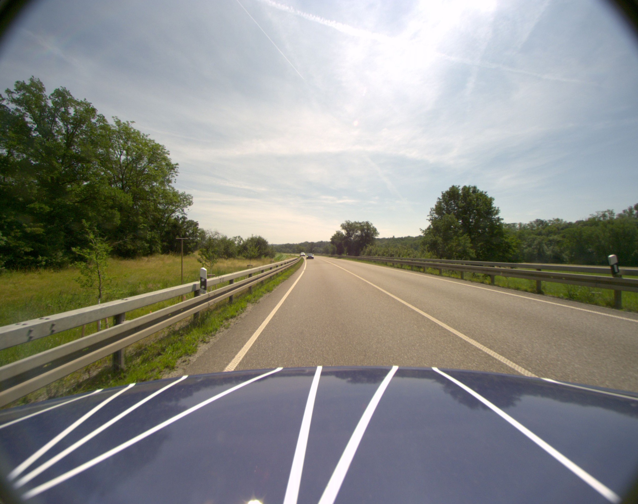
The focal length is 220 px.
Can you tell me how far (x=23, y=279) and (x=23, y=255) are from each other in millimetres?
3286

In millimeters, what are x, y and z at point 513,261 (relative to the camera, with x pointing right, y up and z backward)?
(38307, -1345, -44404)

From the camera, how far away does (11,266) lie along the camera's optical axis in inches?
819

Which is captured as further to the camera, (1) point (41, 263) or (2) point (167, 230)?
(2) point (167, 230)

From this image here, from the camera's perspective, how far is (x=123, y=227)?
3462 centimetres

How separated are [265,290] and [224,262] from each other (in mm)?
40255

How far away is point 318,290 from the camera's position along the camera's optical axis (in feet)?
32.8

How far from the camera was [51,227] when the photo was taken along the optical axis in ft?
80.0

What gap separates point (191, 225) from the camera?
1895 inches

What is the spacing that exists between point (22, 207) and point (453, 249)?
180ft

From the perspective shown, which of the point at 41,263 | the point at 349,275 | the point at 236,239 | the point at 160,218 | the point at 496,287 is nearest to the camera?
the point at 496,287

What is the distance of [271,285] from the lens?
37.1 feet

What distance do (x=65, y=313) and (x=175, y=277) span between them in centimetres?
1229

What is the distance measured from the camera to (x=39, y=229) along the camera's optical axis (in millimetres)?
21376

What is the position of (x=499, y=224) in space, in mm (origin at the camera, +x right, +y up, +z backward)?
(35471, 5865, -44308)

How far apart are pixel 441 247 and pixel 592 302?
31.1 m

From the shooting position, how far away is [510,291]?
28.2ft

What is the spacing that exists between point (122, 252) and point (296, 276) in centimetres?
3502

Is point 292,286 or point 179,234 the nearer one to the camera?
point 292,286

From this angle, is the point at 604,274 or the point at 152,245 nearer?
the point at 604,274

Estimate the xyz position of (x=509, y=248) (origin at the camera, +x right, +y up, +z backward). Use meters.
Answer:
(37.86, 1.12, -44.93)

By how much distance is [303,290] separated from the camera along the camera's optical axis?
992cm

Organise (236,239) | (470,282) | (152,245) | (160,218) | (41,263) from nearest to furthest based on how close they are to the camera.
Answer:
(470,282) → (41,263) → (152,245) → (160,218) → (236,239)
